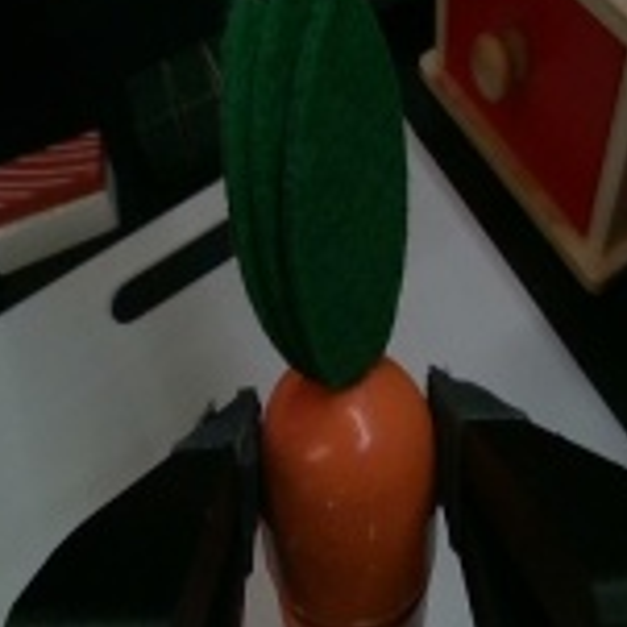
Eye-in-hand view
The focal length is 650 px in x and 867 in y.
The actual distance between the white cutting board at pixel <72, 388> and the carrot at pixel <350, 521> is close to 24.5 centimetres.
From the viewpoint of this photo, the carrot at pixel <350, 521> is 11.8 centimetres away.
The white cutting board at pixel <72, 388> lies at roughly 32.7 centimetres from the camera.
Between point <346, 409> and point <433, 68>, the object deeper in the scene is point <433, 68>.
